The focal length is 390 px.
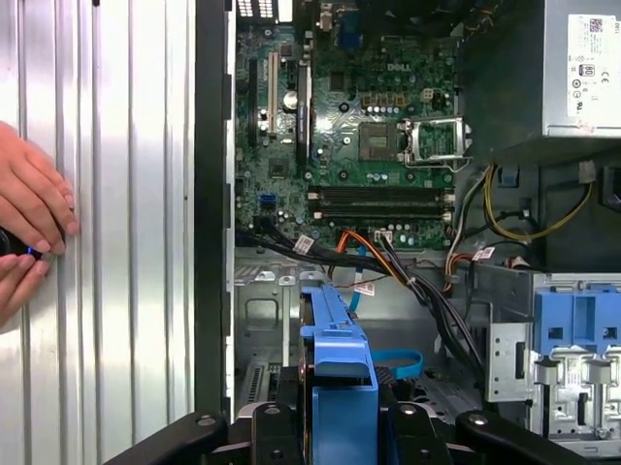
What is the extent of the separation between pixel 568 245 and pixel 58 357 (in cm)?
57.3

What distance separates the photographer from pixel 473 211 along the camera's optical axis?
444 mm

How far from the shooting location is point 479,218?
0.445 m

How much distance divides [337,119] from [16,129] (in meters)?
0.358

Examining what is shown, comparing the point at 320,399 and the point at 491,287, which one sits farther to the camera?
the point at 491,287

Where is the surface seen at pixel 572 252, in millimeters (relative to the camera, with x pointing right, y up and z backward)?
(275, -16, -396)

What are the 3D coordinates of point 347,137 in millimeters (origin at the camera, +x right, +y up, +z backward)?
(44, 110, -426)

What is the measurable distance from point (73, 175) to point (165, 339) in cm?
21.2

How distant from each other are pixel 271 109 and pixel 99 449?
42.9 cm

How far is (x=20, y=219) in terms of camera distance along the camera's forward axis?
1.264 feet

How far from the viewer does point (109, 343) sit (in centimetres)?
43.5

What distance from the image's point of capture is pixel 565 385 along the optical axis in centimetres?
29.4

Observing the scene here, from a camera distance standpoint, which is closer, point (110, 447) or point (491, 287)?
point (491, 287)

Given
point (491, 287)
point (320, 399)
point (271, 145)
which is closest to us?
point (320, 399)

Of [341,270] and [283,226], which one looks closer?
[341,270]

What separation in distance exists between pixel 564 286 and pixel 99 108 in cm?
48.7

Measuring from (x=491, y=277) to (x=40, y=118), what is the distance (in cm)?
50.2

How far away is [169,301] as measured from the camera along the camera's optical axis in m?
0.438

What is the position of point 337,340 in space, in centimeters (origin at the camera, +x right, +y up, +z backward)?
(1.0, -3.7, -13.8)

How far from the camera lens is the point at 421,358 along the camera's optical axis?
287 mm

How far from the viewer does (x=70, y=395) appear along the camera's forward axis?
0.434 meters

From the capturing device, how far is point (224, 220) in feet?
0.877

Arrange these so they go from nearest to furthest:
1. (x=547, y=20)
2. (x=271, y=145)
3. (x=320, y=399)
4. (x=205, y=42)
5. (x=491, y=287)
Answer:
(x=320, y=399), (x=205, y=42), (x=547, y=20), (x=491, y=287), (x=271, y=145)
